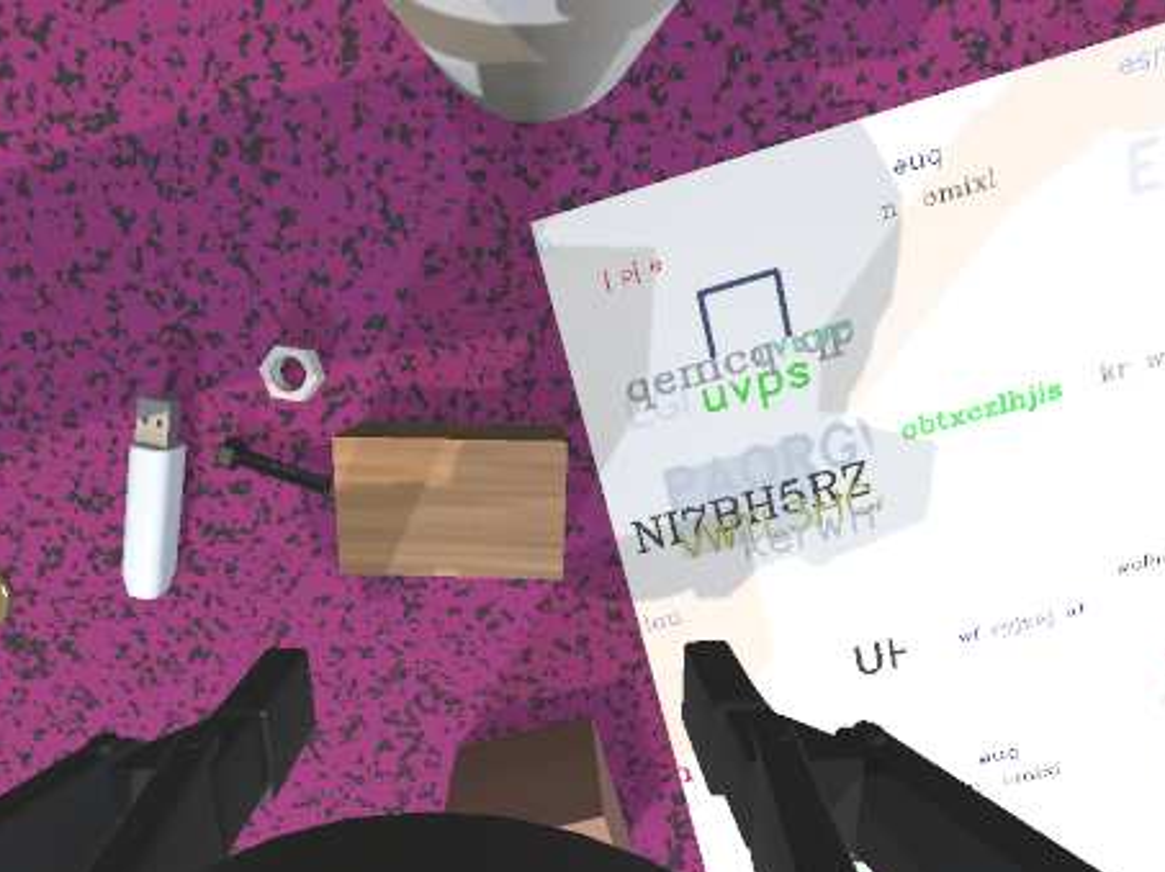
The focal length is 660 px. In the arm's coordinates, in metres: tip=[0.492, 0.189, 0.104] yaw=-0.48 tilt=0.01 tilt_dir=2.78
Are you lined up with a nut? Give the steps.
Nut: at (281, 384)
Spot straight below the gripper: (506, 608)
Error right in the image ≈ -0.055 m
Error up in the image ≈ 0.065 m
Image right, in the arm's axes = (cos(yaw), sin(yaw)) = (cos(-0.48), sin(-0.48)) = (0.887, -0.462)
Image up, in the arm's axes = (-sin(yaw), cos(yaw)) = (0.462, 0.887)
Move = error right · image right + error up · image up = -0.055 · (0.887, -0.462) + 0.065 · (0.462, 0.887) = (-0.019, 0.083) m
Goal = tip + move = (0.492, 0.189) + (-0.019, 0.083) = (0.473, 0.272) m
Distance to move = √((-0.019)² + 0.083²) = 0.085 m
Lined up (within 0.02 m)? 0.085 ≥ 0.02, so no
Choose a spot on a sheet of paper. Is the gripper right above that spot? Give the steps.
Sheet of paper: at (921, 454)
Spot straight below the gripper: (506, 608)
Error right in the image ≈ 0.110 m
Error up in the image ≈ 0.042 m
Image right, in the arm's axes = (cos(yaw), sin(yaw)) = (cos(-0.48), sin(-0.48)) = (0.887, -0.462)
Image up, in the arm's axes = (-sin(yaw), cos(yaw)) = (0.462, 0.887)
Move = error right · image right + error up · image up = 0.110 · (0.887, -0.462) + 0.042 · (0.462, 0.887) = (0.117, -0.014) m
Goal = tip + move = (0.492, 0.189) + (0.117, -0.014) = (0.609, 0.175) m
Distance to move = √(0.117² + (-0.014)²) = 0.118 m
Lined up (within 0.02 m)? 0.118 ≥ 0.02, so no
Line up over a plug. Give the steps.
Plug: at (153, 497)
Spot straight below the gripper: (506, 608)
Error right in the image ≈ -0.087 m
Error up in the image ≈ 0.038 m
Image right, in the arm's axes = (cos(yaw), sin(yaw)) = (cos(-0.48), sin(-0.48)) = (0.887, -0.462)
Image up, in the arm's axes = (-sin(yaw), cos(yaw)) = (0.462, 0.887)
Move = error right · image right + error up · image up = -0.087 · (0.887, -0.462) + 0.038 · (0.462, 0.887) = (-0.060, 0.074) m
Goal = tip + move = (0.492, 0.189) + (-0.060, 0.074) = (0.432, 0.263) m
Distance to move = √((-0.060)² + 0.074²) = 0.095 m
Lined up to begin with (within 0.02 m)? 0.095 ≥ 0.02, so no
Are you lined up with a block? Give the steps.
Block: at (451, 500)
Spot straight below the gripper: (506, 608)
Error right in the image ≈ -0.010 m
Error up in the image ≈ 0.039 m
Image right, in the arm's axes = (cos(yaw), sin(yaw)) = (cos(-0.48), sin(-0.48)) = (0.887, -0.462)
Image up, in the arm's axes = (-sin(yaw), cos(yaw)) = (0.462, 0.887)
Move = error right · image right + error up · image up = -0.010 · (0.887, -0.462) + 0.039 · (0.462, 0.887) = (0.009, 0.039) m
Goal = tip + move = (0.492, 0.189) + (0.009, 0.039) = (0.501, 0.228) m
Distance to move = √(0.009² + 0.039²) = 0.040 m
Lined up (within 0.02 m)? 0.040 ≥ 0.02, so no
